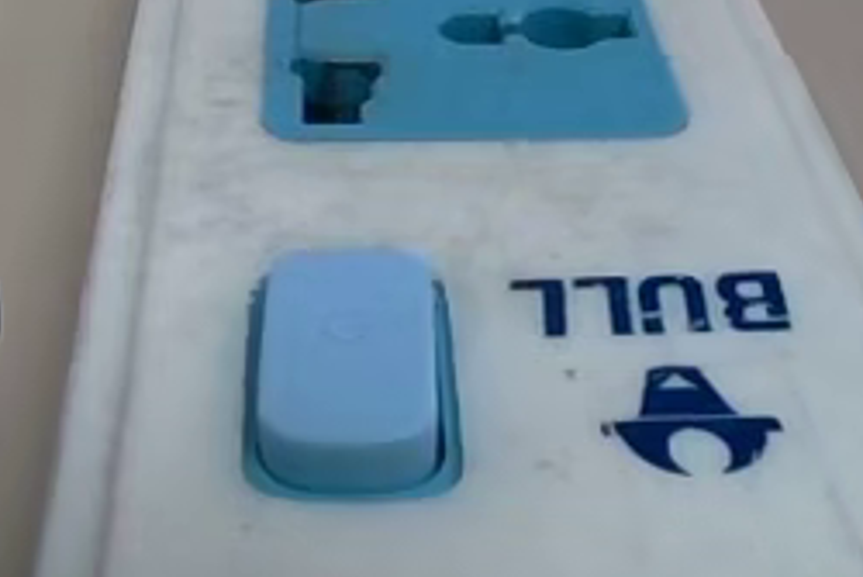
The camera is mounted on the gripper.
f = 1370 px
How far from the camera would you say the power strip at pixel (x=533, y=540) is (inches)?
About 3.0 in
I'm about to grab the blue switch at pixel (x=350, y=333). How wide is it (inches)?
About 0.4 in
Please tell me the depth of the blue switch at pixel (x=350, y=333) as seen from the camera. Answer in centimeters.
About 8.3 cm
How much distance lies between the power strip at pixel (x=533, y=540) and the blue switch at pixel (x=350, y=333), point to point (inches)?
About 0.6 in
